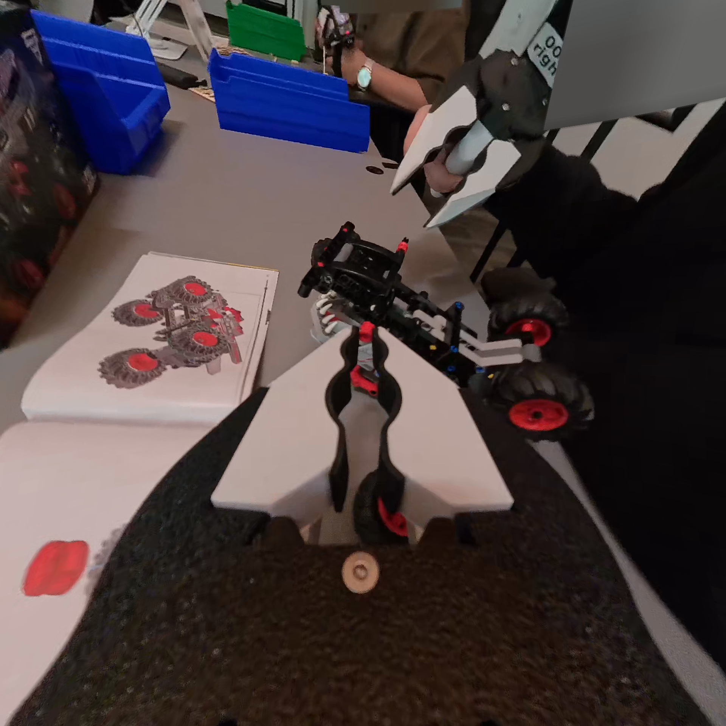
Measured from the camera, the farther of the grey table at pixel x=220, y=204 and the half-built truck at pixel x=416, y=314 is the grey table.
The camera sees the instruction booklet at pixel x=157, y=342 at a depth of 0.23 meters.
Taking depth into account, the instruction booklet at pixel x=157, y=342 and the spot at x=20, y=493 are 0.11 meters apart.
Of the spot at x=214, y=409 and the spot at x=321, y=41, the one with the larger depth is the spot at x=321, y=41.
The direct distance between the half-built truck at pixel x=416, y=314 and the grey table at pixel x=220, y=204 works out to 0.33 meters.
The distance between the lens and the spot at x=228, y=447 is 0.08 meters.
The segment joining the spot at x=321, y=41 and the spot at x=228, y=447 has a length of 1.24 meters.
